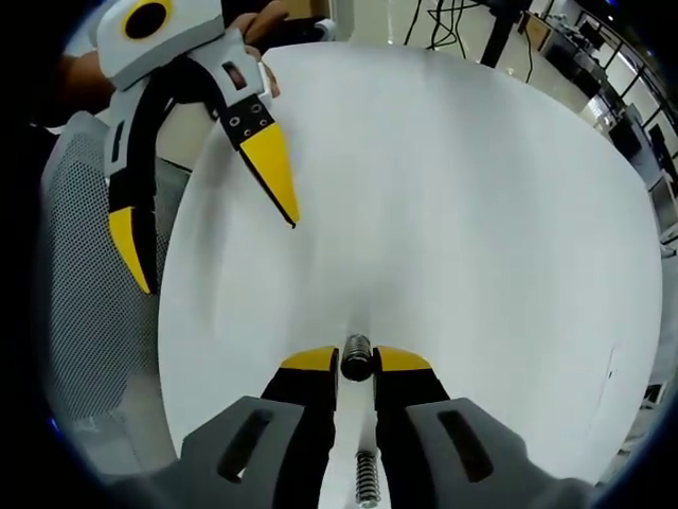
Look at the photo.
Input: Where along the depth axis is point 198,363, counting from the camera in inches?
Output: It's about 5.6 inches away.
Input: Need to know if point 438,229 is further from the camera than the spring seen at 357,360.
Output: yes
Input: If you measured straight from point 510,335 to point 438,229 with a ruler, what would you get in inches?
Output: The distance is about 4.3 inches.
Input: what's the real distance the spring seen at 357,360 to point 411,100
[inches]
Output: I'd say 9.7 inches.
